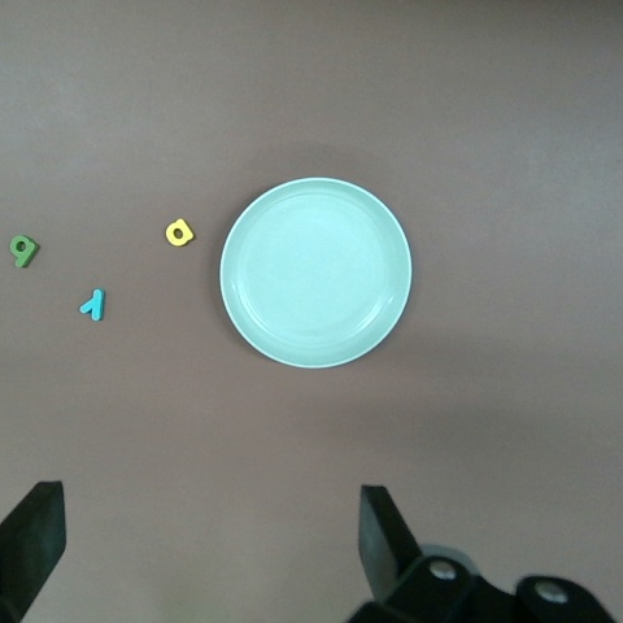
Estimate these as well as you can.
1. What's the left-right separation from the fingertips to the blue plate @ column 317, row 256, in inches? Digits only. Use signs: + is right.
+3.4
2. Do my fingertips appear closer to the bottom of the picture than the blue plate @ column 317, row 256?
yes
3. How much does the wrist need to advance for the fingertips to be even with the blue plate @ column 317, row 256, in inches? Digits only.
15.1
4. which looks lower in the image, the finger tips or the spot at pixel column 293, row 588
the spot at pixel column 293, row 588
